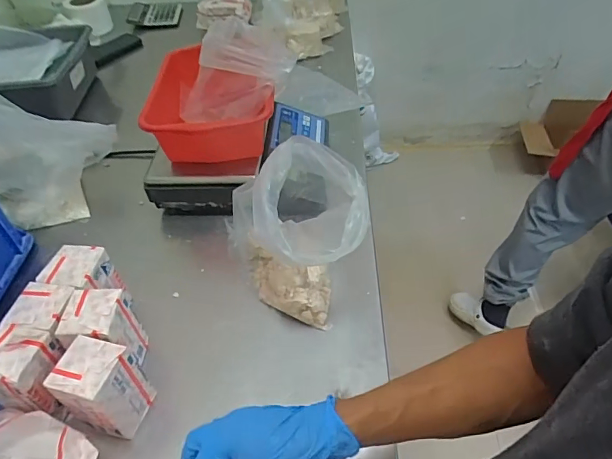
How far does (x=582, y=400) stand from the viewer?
0.274m

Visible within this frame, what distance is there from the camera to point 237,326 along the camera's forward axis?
665 mm

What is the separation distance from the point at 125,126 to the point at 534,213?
1212mm

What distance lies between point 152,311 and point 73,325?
15.2 cm

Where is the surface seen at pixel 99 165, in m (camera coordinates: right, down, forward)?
(-0.435, -0.134, 0.936)

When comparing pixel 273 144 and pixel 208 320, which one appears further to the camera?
pixel 273 144

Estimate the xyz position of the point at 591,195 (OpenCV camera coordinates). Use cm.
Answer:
(73.0, -8.7, 114.8)

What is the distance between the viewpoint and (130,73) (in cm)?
145.1

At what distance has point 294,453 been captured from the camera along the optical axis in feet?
1.194

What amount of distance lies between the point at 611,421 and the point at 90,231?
2.666ft

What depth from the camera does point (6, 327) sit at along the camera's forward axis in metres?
0.533

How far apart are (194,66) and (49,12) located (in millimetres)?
838

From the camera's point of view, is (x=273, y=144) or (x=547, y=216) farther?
(x=547, y=216)

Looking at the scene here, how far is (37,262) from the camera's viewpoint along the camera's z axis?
81.3 centimetres

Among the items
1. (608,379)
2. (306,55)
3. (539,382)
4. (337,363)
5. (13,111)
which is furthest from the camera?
(306,55)

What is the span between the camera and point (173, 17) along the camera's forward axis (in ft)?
4.615

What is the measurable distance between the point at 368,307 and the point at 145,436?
34.4cm

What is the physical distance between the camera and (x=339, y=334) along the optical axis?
2.095 feet

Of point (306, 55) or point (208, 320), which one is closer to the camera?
point (208, 320)

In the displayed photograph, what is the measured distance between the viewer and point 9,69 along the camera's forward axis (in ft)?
3.974

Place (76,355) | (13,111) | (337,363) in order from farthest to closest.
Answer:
1. (13,111)
2. (337,363)
3. (76,355)

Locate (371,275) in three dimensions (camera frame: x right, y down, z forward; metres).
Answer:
(0.098, 0.068, 0.668)

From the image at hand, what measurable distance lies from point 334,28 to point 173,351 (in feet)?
3.606
